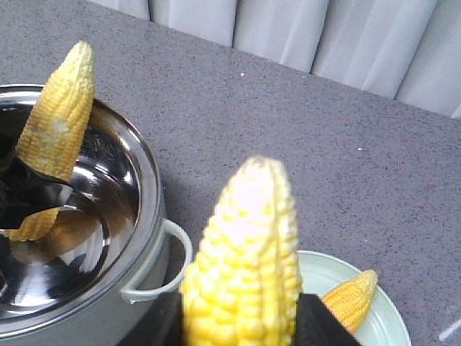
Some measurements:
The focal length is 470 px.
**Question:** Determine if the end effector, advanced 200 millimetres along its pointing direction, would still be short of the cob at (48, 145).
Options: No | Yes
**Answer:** Yes

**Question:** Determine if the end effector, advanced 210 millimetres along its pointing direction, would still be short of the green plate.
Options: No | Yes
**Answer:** Yes

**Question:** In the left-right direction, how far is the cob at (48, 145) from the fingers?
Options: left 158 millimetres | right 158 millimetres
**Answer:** left 158 millimetres

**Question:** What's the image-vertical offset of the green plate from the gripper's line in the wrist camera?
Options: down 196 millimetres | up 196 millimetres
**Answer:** down 196 millimetres

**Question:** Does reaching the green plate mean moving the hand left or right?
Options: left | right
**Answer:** right

